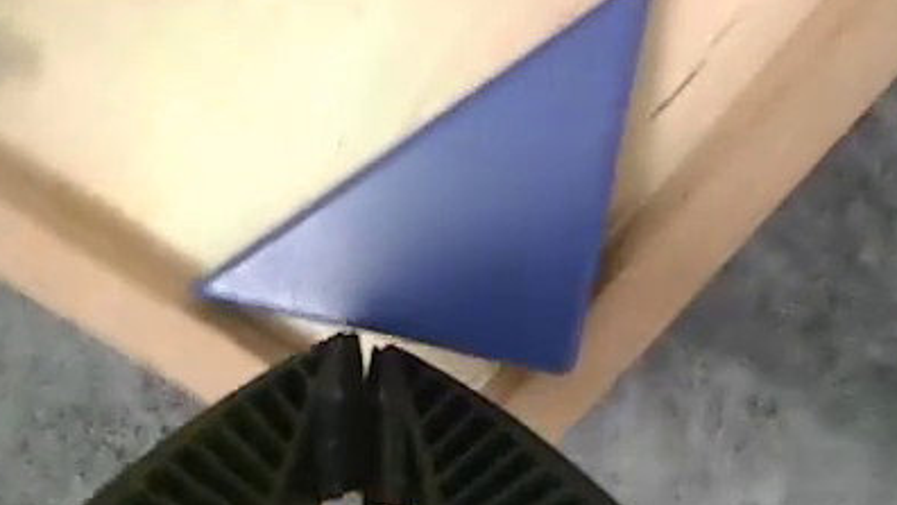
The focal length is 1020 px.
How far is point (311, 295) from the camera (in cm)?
12.5
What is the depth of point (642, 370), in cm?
13.9
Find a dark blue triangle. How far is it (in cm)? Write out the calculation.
Pixel: (479, 195)
Endpoints: (423, 127), (579, 353)
Span in the image = √((579 − 423)² + (353 − 127)²) = 275 px
True span ≈ 3.4 cm
Depth = focal length × true span / span in the image = 1020 × 3.4 / 275 = 12.6 cm
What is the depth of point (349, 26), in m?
0.121
